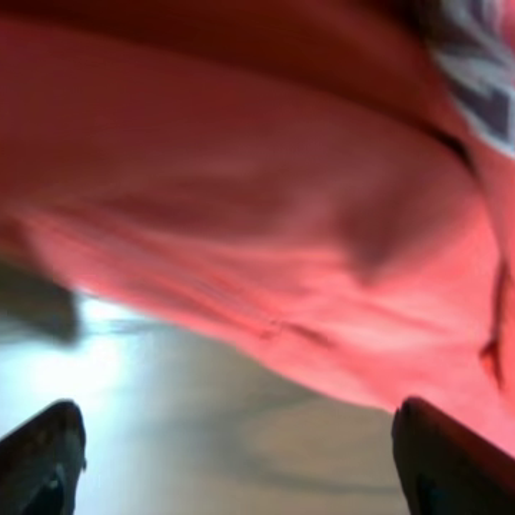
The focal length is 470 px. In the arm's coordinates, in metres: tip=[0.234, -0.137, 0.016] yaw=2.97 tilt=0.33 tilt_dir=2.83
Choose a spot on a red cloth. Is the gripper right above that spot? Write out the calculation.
Red cloth: at (189, 150)
Where the gripper would land: (201, 340)
Error right in the picture ≈ 0.000 m
Error up in the picture ≈ 0.050 m
Picture right, in the arm's axes = (cos(yaw), sin(yaw)) = (cos(2.97), sin(2.97)) = (-0.985, 0.171)
Picture up, in the arm's axes = (-sin(yaw), cos(yaw)) = (-0.171, -0.985)
Move = error right × picture right + error up × picture up = 0.000 × (-0.985, 0.171) + 0.050 × (-0.171, -0.985) = (-0.009, -0.049) m
Goal = tip + move = (0.234, -0.137) + (-0.009, -0.049) = (0.225, -0.186) m
Distance to move = √((-0.009)² + (-0.049)²) = 0.050 m
Lined up (within 0.02 m)? 0.050 ≥ 0.02, so no
